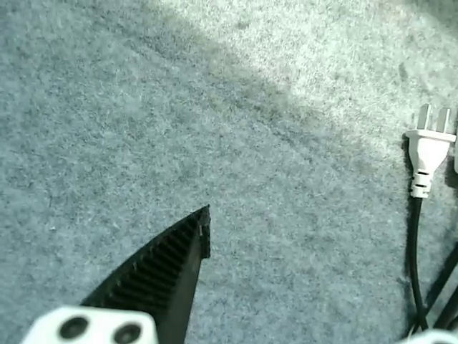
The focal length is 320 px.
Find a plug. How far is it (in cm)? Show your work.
Position in the image: (428, 145)
Edges: (409, 141), (444, 159)
Size in the image = √((444 - 409)² + (159 - 141)²) = 39 px
Actual size ≈ 2.1 cm
Depth = focal length · actual size / size in the image = 320 · 2.1 / 39 = 17.2 cm
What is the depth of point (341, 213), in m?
0.182
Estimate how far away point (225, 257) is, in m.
0.173
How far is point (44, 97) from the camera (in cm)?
16.3
